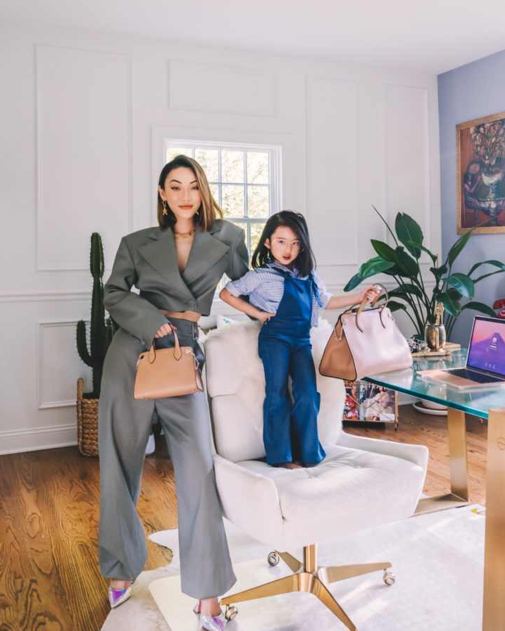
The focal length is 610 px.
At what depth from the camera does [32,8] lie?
3671 mm

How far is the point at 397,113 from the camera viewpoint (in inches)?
200

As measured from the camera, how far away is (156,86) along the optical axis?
14.0ft

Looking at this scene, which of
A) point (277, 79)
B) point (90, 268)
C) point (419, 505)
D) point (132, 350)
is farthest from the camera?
point (277, 79)

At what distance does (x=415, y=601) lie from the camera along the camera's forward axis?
2074 millimetres

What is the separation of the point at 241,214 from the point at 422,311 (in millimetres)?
1662

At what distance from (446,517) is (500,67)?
137 inches

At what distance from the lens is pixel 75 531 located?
2.78 metres

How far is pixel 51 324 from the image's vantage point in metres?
4.05

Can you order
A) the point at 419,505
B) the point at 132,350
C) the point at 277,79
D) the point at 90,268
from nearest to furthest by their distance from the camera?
1. the point at 132,350
2. the point at 419,505
3. the point at 90,268
4. the point at 277,79

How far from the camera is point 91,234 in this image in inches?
162

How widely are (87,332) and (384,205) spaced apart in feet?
8.53

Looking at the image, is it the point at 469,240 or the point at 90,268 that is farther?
the point at 469,240

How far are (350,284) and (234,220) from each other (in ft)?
3.41

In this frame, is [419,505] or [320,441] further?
[419,505]

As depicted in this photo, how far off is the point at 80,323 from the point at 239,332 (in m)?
1.92

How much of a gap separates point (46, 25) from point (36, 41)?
0.12 meters

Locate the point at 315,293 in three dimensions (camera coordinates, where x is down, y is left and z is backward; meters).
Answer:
(-0.09, -0.24, -2.34)

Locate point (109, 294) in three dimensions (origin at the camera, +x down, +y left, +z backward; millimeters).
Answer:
(-72, 498, -2122)

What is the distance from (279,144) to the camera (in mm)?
4661

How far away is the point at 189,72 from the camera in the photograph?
14.3 ft

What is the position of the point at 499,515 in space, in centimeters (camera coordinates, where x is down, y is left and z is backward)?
(54, -66, -162)

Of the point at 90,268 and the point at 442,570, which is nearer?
the point at 442,570
